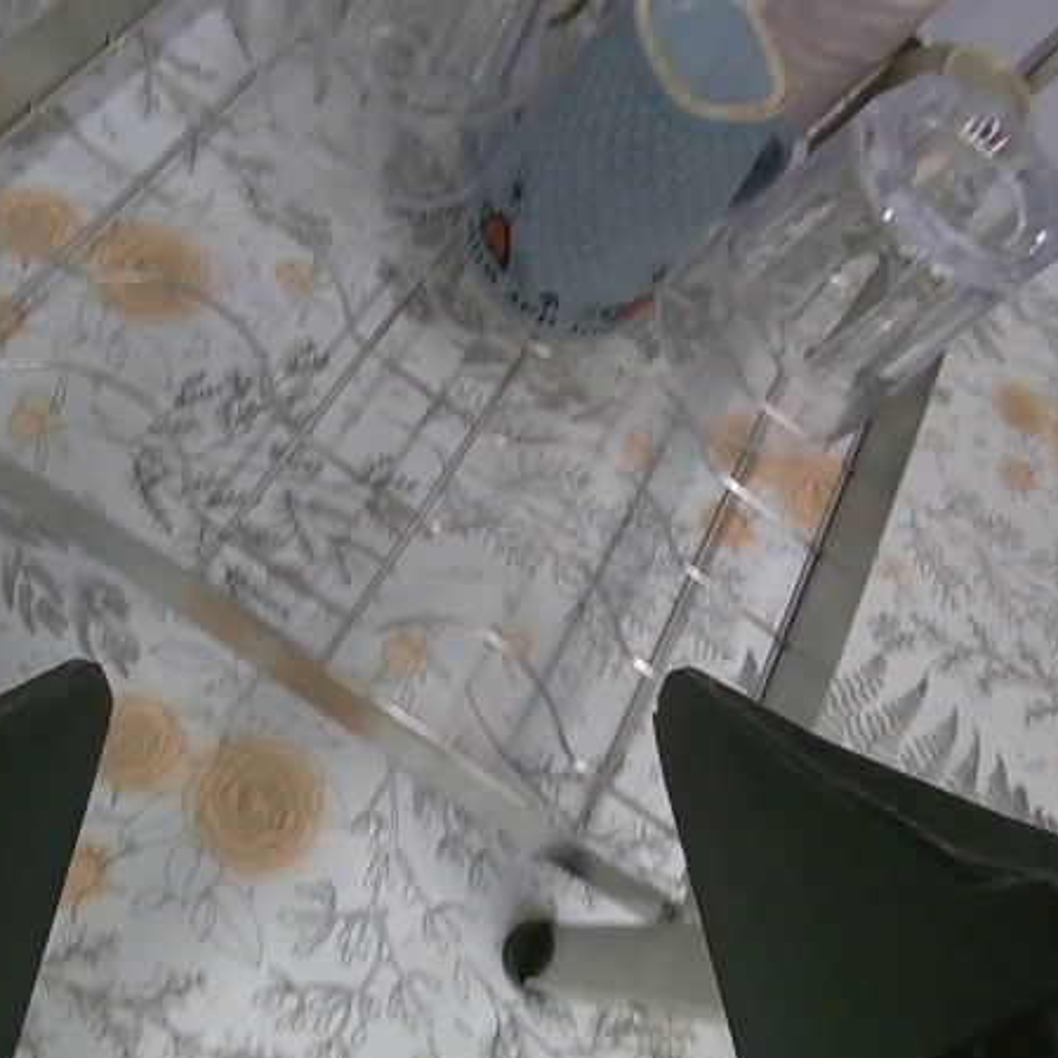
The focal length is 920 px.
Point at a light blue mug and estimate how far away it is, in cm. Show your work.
Pixel: (611, 177)
Opposite edges: (556, 87), (705, 231)
Apparent size = sqrt((705 - 556)**2 + (231 - 87)**2) = 207 px
Real size ~ 5.6 cm
Distance from the camera = focal length * real size / apparent size = 920 * 5.6 / 207 = 24.9 cm
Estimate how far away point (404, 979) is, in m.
0.27
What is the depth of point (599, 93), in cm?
23.1
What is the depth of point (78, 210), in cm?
31.1
